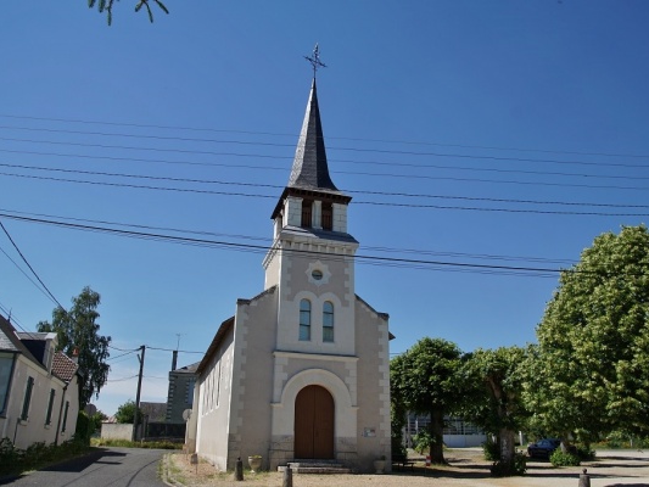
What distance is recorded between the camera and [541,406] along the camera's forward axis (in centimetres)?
1864

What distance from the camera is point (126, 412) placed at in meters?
78.2

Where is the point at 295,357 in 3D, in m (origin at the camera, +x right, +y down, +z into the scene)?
(-1.20, 4.68, 22.46)

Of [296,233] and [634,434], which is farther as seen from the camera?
[296,233]

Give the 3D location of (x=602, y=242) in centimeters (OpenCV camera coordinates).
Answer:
(959, -2, 1897)

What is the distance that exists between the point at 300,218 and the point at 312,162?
11.3 ft

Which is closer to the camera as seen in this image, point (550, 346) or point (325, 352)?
point (550, 346)

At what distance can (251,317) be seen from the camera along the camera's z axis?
74.0 feet

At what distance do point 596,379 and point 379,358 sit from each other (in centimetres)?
923

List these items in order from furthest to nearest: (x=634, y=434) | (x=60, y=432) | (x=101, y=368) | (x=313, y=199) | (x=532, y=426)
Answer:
(x=101, y=368), (x=60, y=432), (x=313, y=199), (x=532, y=426), (x=634, y=434)

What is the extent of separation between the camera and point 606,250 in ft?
60.7

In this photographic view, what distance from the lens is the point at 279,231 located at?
25.0 metres

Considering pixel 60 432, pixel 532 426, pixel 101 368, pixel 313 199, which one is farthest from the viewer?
pixel 101 368

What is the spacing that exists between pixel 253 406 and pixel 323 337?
13.4 feet

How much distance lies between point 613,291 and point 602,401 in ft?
11.0

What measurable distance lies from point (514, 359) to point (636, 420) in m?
9.52

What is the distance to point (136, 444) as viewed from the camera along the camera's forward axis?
153ft

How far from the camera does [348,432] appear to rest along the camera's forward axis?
22.1m

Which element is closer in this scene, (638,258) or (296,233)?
(638,258)

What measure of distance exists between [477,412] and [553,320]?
9282 mm

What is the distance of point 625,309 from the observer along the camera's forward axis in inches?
661

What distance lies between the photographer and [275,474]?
19733mm

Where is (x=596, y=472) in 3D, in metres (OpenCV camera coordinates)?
(13.18, 11.14, 26.67)
